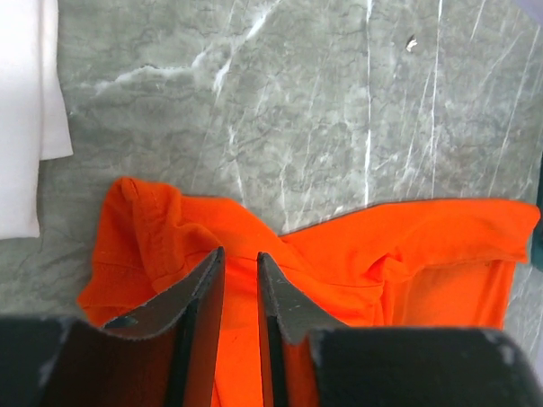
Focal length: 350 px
Along the approach axis, how far is the orange cloth near (x=431, y=262) ahead of the jaws?
11.4 cm.

Which way should I jog the tool to line it up with the orange cloth near (x=431, y=262), left or right?
Right.

